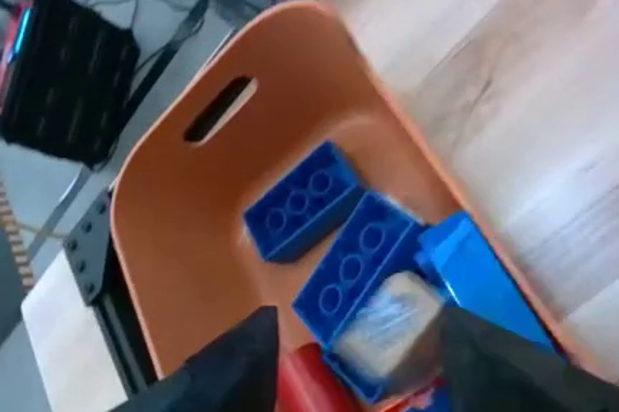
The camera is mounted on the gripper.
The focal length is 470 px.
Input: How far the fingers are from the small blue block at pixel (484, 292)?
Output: Close to 2.7 in.
